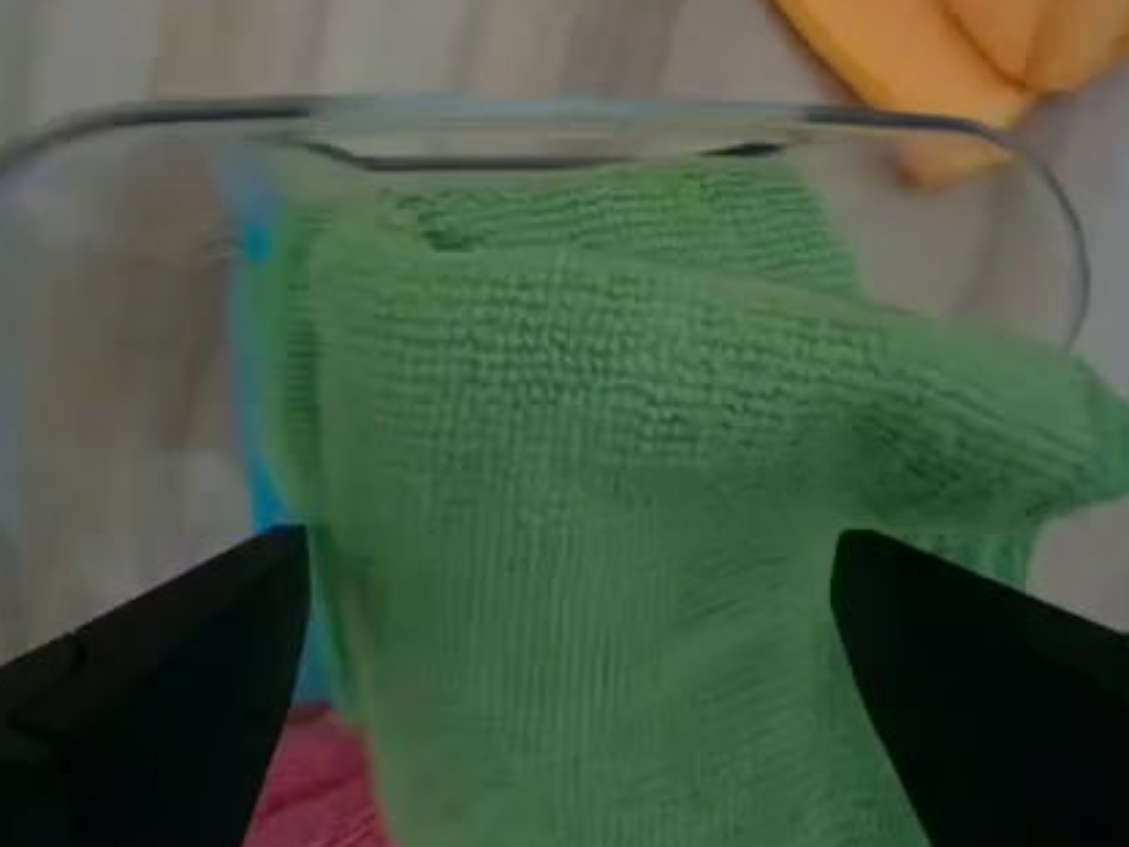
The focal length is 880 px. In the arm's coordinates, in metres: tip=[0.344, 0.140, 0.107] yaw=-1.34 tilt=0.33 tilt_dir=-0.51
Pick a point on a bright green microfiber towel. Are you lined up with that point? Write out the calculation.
Bright green microfiber towel: pixel (603, 400)
Where the gripper would land: (593, 577)
Error right in the image ~ -0.004 m
Error up in the image ~ 0.023 m
Image right, in the arm's axes = (cos(yaw), sin(yaw)) = (cos(-1.34), sin(-1.34)) = (0.229, -0.973)
Image up, in the arm's axes = (-sin(yaw), cos(yaw)) = (0.973, 0.229)
Move = error right * image right + error up * image up = -0.004 * (0.229, -0.973) + 0.023 * (0.973, 0.229) = (0.021, 0.009) m
Target = tip + move = (0.344, 0.140) + (0.021, 0.009) = (0.365, 0.149) m
Length of the move = sqrt(0.021**2 + 0.009**2) = 0.023 m
Lined up (within 0.02 m)? 0.023 >= 0.02, so no
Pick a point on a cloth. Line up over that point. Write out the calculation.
Cloth: pixel (959, 20)
Where the gripper would land: (593, 577)
Error right in the image ~ 0.127 m
Error up in the image ~ 0.108 m
Image right, in the arm's axes = (cos(yaw), sin(yaw)) = (cos(-1.34), sin(-1.34)) = (0.229, -0.973)
Image up, in the arm's axes = (-sin(yaw), cos(yaw)) = (0.973, 0.229)
Move = error right * image right + error up * image up = 0.127 * (0.229, -0.973) + 0.108 * (0.973, 0.229) = (0.134, -0.099) m
Target = tip + move = (0.344, 0.140) + (0.134, -0.099) = (0.478, 0.041) m
Length of the move = sqrt(0.134**2 + (-0.099)**2) = 0.167 m
Already lined up (within 0.02 m)? 0.167 >= 0.02, so no
